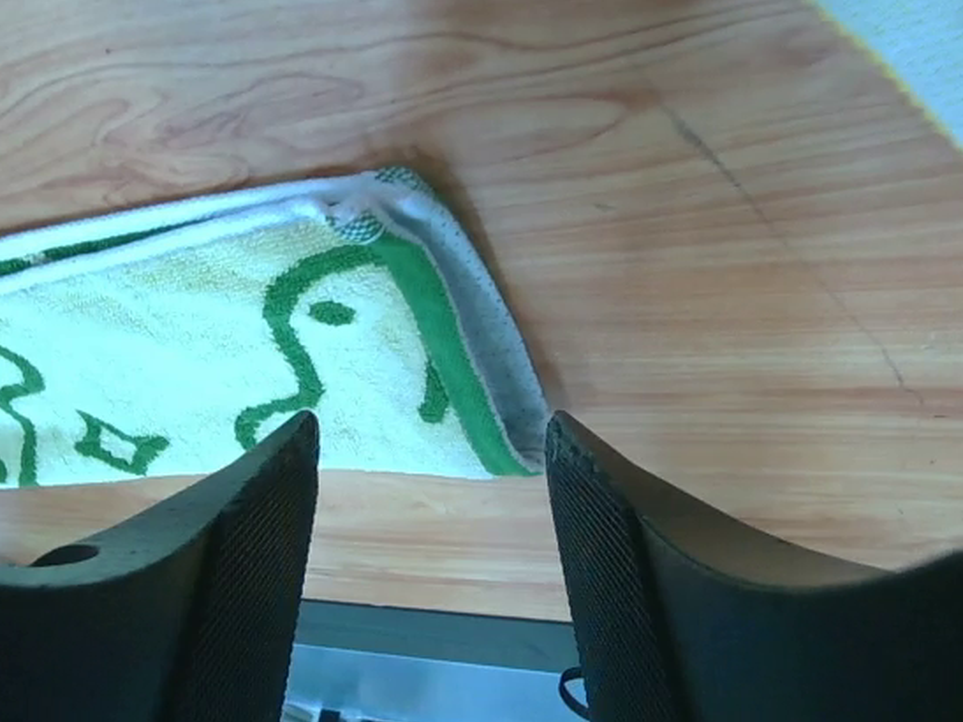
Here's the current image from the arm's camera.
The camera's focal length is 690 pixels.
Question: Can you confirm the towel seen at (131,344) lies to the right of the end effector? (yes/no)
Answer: No

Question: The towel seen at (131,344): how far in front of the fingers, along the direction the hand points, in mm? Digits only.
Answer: 60

